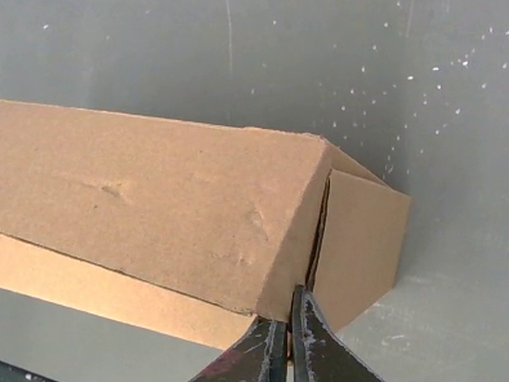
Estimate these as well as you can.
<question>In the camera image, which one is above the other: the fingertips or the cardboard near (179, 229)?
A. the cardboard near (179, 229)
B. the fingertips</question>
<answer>A</answer>
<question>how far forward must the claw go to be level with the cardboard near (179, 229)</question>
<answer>1.4 centimetres.</answer>
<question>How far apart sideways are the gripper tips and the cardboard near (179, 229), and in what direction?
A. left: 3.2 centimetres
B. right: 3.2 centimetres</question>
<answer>A</answer>
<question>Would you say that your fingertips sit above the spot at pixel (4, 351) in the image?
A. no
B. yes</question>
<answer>B</answer>
